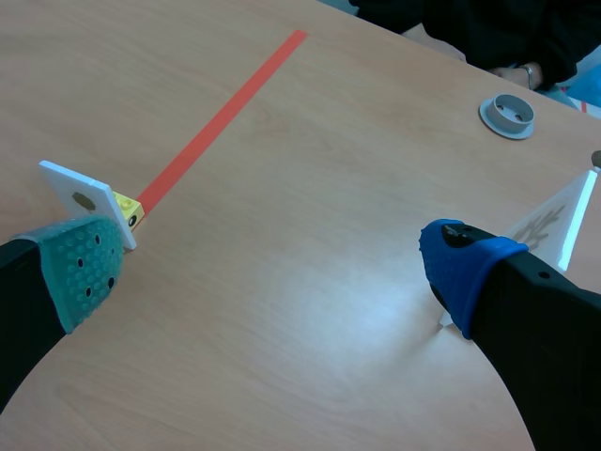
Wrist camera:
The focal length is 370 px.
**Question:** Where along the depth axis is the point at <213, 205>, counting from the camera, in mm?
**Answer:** 379 mm

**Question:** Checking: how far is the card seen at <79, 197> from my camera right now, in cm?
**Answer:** 29.3 cm

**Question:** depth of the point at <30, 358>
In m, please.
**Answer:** 0.089 m

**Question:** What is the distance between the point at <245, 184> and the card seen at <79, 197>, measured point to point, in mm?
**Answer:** 159 mm

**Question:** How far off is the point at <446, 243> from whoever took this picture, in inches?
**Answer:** 4.1 in

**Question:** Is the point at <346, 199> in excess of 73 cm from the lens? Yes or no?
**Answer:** No

